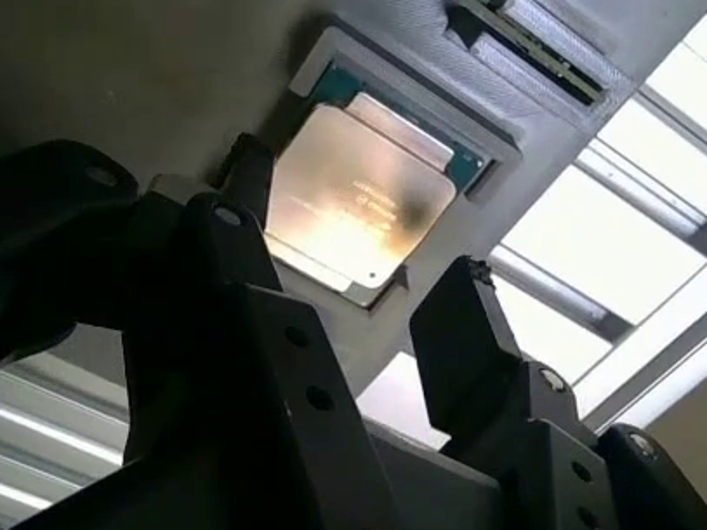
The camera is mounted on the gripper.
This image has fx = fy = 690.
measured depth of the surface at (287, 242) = 17.6 cm
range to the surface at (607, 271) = 21.2 cm
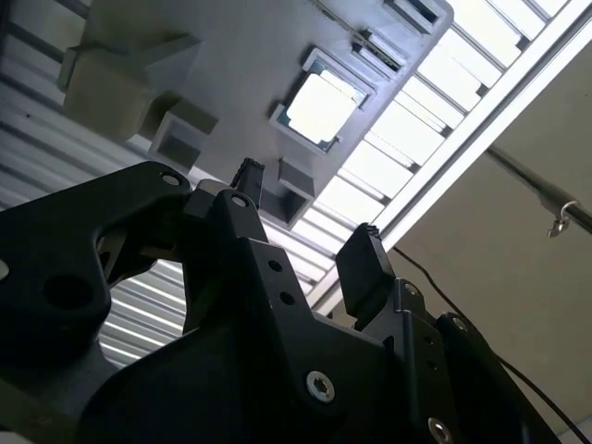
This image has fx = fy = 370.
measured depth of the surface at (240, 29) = 26.0 cm
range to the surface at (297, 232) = 36.0 cm
